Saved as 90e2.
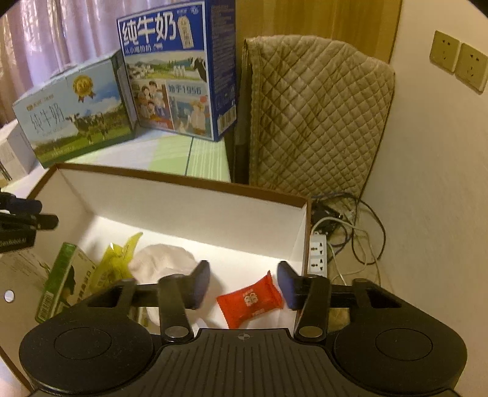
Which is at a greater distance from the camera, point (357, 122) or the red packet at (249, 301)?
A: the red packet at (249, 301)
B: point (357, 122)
B
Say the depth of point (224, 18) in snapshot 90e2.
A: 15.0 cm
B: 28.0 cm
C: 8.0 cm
B
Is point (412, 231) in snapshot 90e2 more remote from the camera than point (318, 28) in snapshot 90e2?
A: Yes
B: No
A
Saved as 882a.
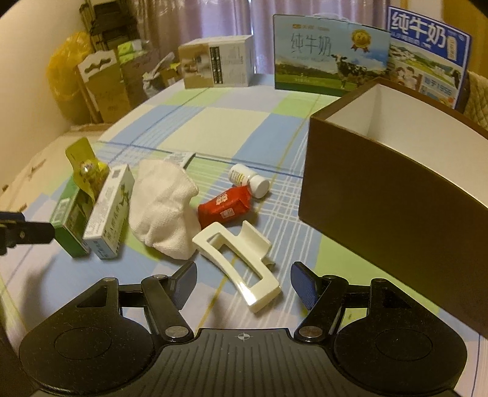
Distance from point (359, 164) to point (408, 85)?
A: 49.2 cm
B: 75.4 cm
A
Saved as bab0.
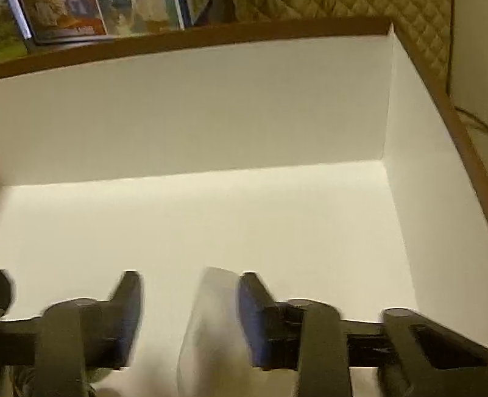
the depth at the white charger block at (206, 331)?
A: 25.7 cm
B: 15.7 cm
A
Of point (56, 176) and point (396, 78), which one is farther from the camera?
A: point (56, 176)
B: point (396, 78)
A
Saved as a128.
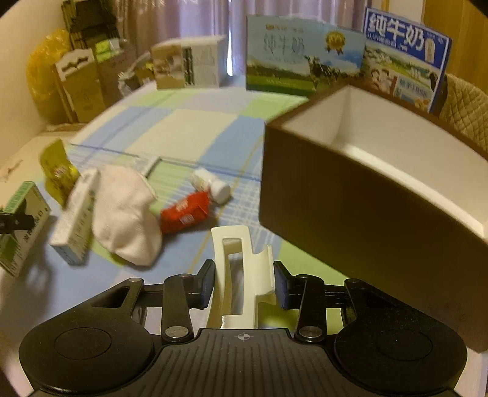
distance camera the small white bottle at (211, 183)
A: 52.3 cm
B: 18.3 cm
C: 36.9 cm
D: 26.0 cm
D
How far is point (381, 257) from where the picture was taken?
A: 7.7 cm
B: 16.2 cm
B
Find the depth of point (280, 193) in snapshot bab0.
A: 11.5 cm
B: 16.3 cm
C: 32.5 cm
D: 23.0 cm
C
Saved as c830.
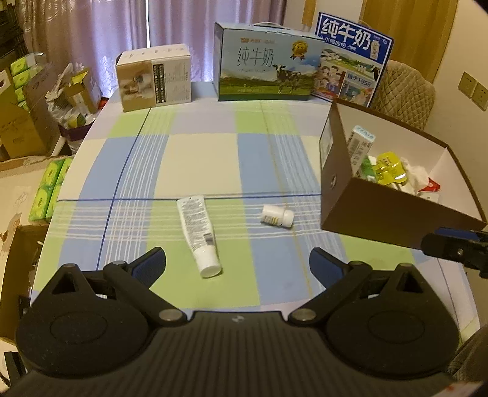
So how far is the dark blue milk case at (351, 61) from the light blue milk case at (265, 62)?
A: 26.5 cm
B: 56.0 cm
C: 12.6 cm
A
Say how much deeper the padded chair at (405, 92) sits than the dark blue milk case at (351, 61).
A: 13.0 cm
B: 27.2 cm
A
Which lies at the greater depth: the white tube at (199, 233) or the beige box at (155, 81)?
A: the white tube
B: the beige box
B
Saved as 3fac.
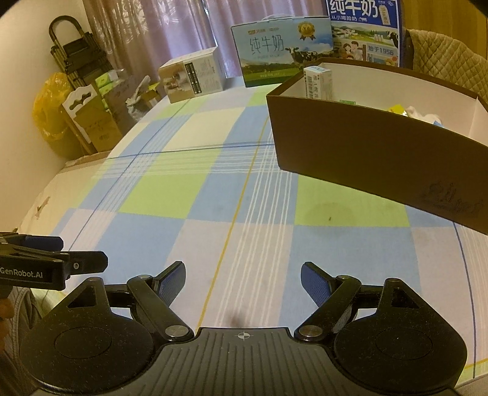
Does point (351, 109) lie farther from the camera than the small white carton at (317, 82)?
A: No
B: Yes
A
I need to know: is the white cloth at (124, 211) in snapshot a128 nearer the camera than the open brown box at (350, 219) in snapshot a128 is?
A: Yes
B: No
B
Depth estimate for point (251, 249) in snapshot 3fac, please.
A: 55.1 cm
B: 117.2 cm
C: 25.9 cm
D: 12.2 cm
C
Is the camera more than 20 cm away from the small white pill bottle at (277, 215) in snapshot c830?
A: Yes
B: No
A
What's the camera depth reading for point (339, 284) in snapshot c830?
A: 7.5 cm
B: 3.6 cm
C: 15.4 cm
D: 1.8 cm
A
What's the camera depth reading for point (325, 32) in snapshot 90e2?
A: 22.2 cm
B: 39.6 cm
B
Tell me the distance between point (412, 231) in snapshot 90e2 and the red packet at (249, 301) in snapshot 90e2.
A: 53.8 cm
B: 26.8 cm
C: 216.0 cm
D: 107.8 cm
A
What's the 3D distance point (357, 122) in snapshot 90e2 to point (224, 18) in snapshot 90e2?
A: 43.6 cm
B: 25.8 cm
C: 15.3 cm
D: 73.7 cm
A
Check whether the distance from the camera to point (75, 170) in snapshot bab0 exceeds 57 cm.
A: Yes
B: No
B
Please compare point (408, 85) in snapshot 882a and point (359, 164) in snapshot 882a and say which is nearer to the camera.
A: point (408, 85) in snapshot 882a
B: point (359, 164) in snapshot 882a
B
